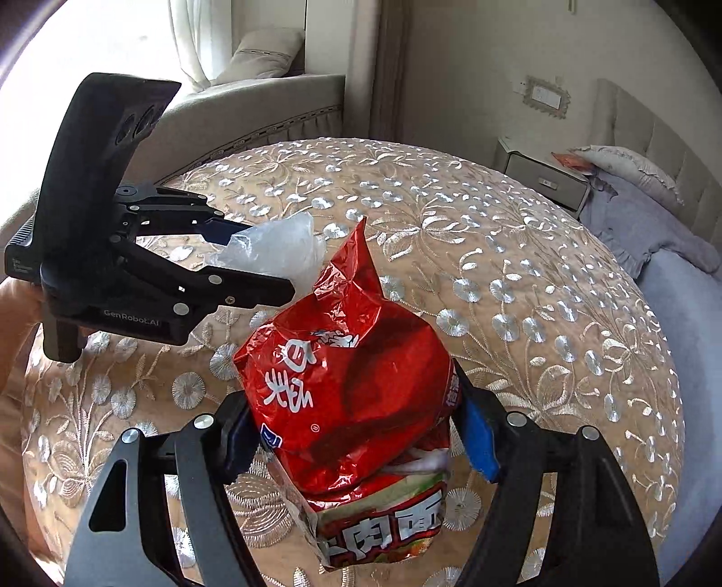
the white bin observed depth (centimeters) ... not in the image
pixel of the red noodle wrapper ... (347, 398)
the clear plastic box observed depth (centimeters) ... not in view
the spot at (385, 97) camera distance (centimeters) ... 95
